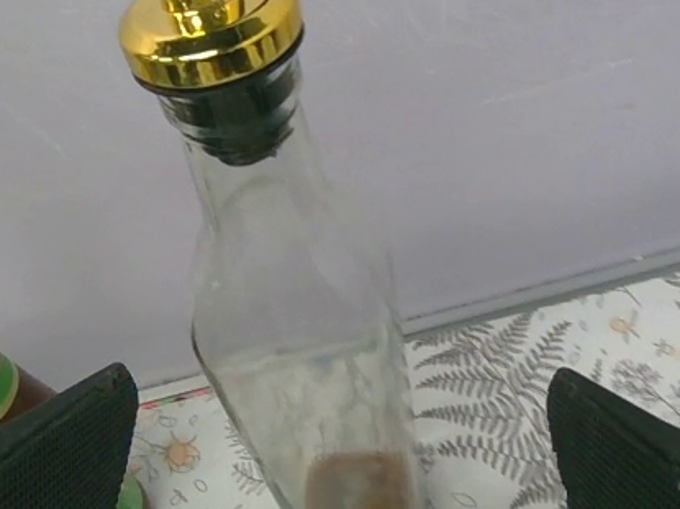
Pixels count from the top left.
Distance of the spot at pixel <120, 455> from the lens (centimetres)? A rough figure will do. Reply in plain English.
As far as I can tell, the spot at pixel <120, 455> is 14 cm from the camera.
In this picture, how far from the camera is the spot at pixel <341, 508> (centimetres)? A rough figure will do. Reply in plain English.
As far as I can tell, the spot at pixel <341, 508> is 25 cm from the camera.
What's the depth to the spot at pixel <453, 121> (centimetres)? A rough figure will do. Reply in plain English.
The photo places the spot at pixel <453, 121> at a depth of 35 cm.
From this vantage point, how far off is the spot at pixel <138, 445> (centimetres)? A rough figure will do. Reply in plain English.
The distance from the camera to the spot at pixel <138, 445> is 37 cm.
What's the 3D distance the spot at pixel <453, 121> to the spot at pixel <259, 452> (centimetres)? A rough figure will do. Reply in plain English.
The spot at pixel <259, 452> lies at a distance from the spot at pixel <453, 121> of about 20 cm.
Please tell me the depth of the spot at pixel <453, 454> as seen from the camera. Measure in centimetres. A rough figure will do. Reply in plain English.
Measured from the camera, the spot at pixel <453, 454> is 34 cm away.
